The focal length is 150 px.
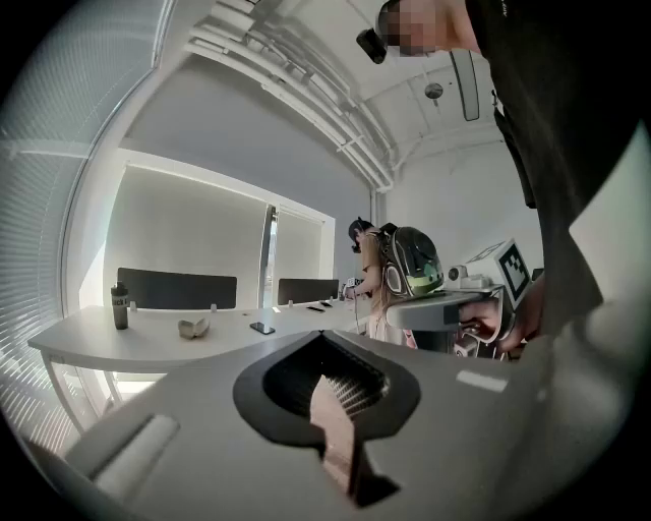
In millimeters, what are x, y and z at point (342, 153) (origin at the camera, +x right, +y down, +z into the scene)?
(303, -1820, 2364)

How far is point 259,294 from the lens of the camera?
4.624 ft

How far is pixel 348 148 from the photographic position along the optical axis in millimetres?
2022

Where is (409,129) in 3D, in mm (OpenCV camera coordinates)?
(1728, -2618, 2361)

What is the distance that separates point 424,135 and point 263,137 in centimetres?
314.8

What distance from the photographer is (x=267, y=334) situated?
706 millimetres

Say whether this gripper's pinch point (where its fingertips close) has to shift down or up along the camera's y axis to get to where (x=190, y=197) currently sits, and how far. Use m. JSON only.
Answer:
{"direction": "up", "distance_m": 0.538}

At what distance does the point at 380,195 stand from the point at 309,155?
6.674ft

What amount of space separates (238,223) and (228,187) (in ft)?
1.134

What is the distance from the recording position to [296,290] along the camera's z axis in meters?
1.422

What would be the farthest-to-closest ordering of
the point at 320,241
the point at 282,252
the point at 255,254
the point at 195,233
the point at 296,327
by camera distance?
the point at 320,241 → the point at 282,252 → the point at 255,254 → the point at 195,233 → the point at 296,327

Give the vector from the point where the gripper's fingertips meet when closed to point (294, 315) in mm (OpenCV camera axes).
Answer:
(-237, 388, 996)

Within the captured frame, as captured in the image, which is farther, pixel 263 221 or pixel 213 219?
pixel 263 221

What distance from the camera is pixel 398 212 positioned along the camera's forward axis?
9.849ft

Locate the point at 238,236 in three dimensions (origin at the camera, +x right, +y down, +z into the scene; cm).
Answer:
(-78.2, -19.1, 128.1)

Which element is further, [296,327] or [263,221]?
[263,221]

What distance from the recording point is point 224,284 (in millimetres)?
983

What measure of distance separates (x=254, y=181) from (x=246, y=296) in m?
1.062

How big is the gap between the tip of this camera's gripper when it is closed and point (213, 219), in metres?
1.431

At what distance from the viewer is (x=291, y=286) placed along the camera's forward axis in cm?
138.3

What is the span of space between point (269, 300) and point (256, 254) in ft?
1.594

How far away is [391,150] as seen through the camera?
9.380 ft

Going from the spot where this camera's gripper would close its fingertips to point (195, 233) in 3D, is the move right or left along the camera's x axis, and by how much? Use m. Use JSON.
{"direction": "left", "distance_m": 1.036}

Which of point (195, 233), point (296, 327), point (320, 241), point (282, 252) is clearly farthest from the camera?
point (320, 241)

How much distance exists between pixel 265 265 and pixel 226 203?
0.697m

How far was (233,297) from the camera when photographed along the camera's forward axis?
3.349 feet
